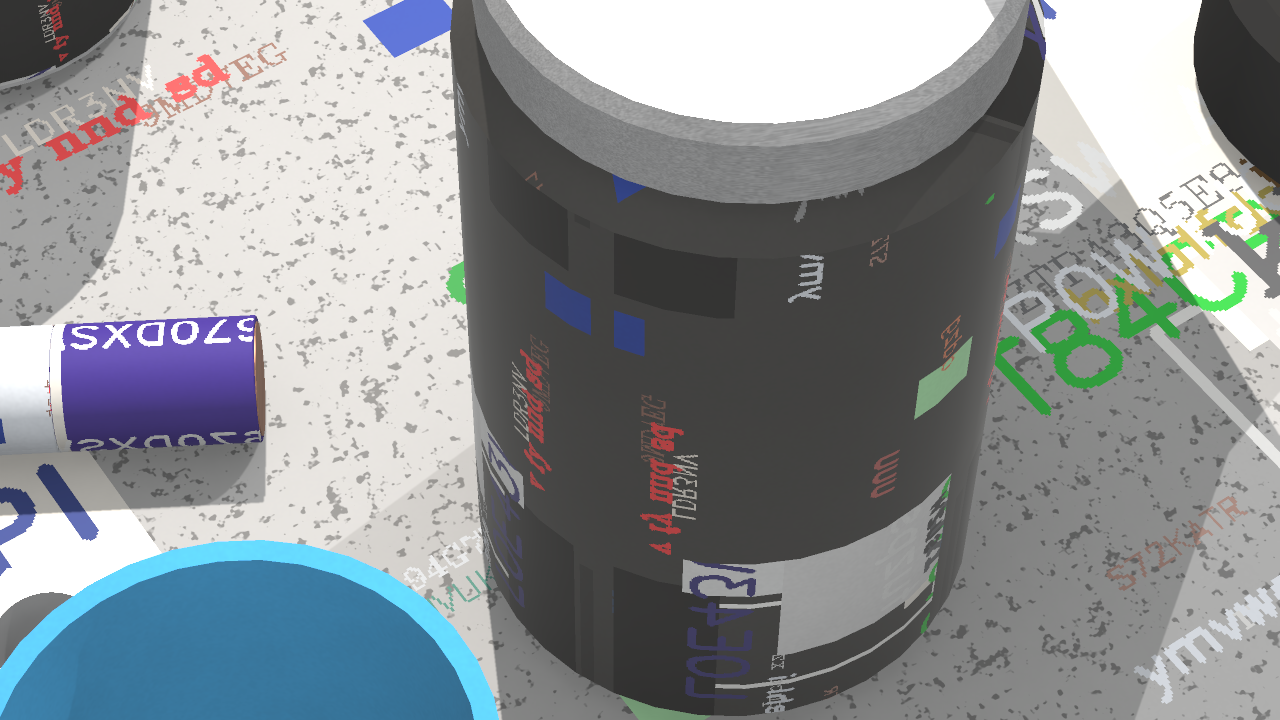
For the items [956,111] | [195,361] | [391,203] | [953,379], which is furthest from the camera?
[391,203]

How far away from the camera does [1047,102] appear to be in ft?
1.874

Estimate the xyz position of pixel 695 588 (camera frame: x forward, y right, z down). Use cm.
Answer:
(46.0, 0.8, 3.3)

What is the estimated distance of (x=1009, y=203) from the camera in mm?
421

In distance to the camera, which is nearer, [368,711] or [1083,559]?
[368,711]

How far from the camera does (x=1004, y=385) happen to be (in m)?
0.534

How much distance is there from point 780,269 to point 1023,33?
0.044m

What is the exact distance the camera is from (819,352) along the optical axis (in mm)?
414

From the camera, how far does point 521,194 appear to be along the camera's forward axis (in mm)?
407

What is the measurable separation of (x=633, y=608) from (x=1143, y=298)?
125 millimetres

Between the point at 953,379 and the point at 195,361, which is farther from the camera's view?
the point at 195,361

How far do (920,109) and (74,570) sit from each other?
17.5 centimetres

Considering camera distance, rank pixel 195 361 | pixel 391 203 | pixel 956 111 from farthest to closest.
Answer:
pixel 391 203
pixel 195 361
pixel 956 111

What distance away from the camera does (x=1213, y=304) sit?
0.544 metres

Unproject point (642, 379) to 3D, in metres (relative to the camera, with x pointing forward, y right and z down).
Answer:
(0.422, 0.000, 0.003)

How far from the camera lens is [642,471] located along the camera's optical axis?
43.9 centimetres

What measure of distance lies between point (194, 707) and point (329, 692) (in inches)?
0.72

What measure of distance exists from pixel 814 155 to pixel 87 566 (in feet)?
0.580

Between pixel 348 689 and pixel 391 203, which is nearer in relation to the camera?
pixel 348 689

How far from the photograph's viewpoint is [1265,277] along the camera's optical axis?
548mm

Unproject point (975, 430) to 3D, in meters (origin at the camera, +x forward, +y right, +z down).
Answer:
(0.466, 0.049, 0.010)

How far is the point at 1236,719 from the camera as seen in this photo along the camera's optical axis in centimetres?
49.6
